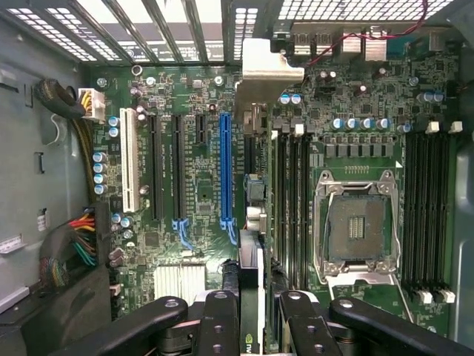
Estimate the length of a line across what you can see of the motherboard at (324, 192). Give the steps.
Actual size ≈ 31.5 cm
Edge pixels: (95, 192), (452, 192)
Apparent size = 452 - 95 = 357 px
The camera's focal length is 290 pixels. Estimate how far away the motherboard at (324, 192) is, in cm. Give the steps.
Depth = focal length × actual size / apparent size = 290 × 31.5 / 357 = 25.6 cm
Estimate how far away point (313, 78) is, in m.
0.250
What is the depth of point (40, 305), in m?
0.164
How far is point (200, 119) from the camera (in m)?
0.247
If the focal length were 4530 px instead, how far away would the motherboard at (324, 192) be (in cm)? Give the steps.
Depth = focal length × actual size / apparent size = 4530 × 31.5 / 357 = 399.7 cm
